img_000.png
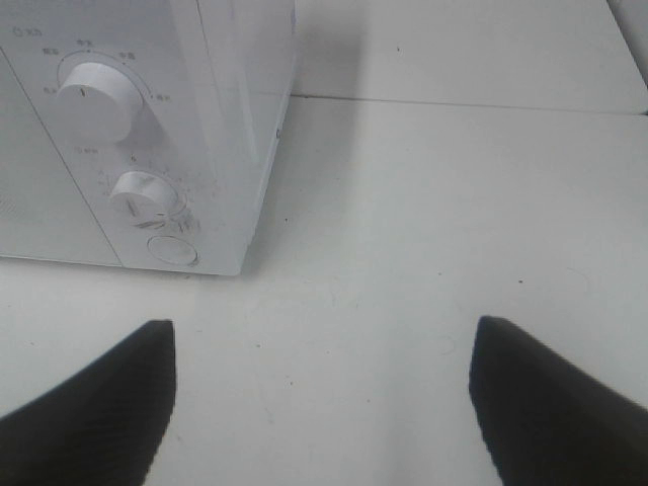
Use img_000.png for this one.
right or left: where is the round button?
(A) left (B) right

(A)

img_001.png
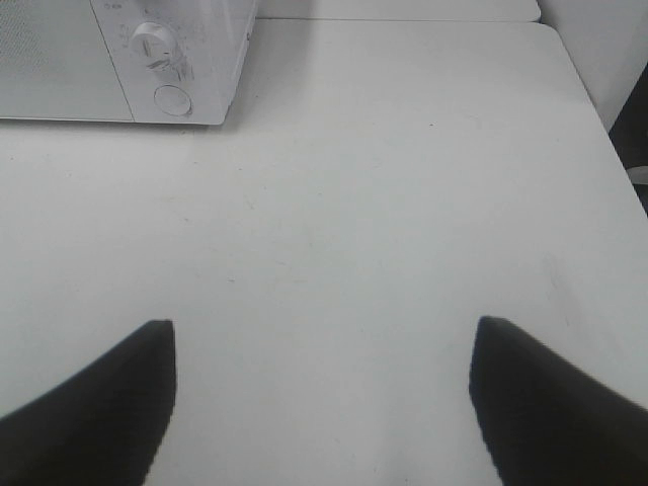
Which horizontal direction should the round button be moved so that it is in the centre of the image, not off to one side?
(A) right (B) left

(A)

